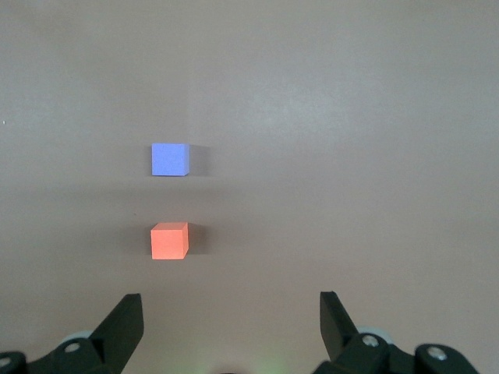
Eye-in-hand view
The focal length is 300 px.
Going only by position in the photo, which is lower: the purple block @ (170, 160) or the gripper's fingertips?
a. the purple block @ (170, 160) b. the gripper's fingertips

b

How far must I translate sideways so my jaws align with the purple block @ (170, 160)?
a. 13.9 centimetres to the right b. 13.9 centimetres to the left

b

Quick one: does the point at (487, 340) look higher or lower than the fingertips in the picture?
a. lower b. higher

a

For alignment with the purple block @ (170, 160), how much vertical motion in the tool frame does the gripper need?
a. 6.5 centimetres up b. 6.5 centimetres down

a

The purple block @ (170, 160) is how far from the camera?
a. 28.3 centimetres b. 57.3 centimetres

b

